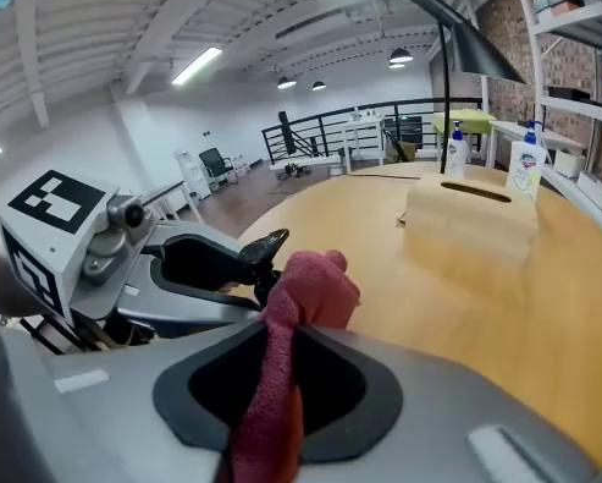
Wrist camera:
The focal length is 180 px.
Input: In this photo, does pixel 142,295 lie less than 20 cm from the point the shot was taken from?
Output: Yes.
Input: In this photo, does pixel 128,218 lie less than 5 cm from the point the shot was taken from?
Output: No.
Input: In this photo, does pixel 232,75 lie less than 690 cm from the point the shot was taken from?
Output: Yes.
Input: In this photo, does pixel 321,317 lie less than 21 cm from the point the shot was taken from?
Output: Yes.
